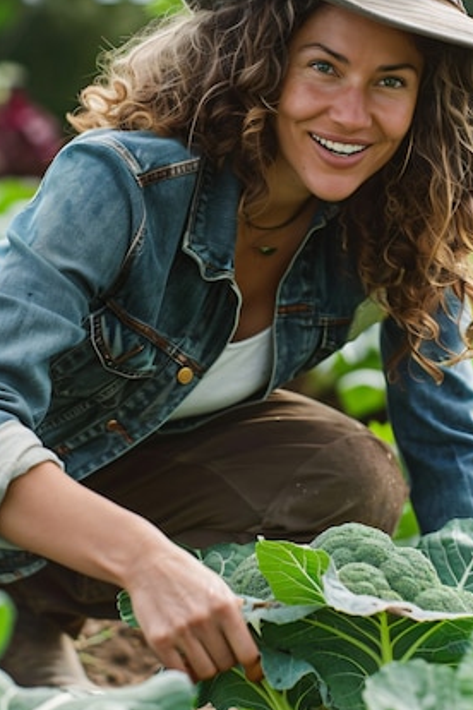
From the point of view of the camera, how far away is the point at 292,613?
65.8 inches

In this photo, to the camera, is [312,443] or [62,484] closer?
[62,484]

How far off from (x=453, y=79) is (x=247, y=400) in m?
0.68

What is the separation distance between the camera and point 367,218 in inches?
94.3

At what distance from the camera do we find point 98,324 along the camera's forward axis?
2.17 meters

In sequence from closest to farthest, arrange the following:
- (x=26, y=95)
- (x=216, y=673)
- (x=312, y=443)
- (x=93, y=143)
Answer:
(x=216, y=673)
(x=93, y=143)
(x=312, y=443)
(x=26, y=95)

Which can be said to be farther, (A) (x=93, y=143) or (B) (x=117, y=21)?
(B) (x=117, y=21)

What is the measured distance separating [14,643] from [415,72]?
1.20 meters

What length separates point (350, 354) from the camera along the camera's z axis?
368 centimetres

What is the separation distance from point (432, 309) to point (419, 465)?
10.9 inches

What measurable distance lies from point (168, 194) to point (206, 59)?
0.25 metres

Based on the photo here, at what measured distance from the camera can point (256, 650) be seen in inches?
66.8

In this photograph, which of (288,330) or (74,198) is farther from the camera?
(288,330)

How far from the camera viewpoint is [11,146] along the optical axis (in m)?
8.91

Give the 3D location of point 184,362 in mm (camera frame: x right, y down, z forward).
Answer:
(-82, 12, 2281)

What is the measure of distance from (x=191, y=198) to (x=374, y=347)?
1660 millimetres

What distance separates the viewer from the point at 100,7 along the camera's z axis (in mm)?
10368

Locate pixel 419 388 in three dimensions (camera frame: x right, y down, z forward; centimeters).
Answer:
(31, 6, 248)

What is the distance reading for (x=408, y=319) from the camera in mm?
2381

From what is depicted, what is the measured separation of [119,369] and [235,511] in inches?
15.2

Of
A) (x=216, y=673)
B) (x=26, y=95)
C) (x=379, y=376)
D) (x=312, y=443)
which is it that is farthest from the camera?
(x=26, y=95)

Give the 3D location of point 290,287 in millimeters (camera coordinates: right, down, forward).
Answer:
(90, -112, 2406)

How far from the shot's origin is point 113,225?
202 cm
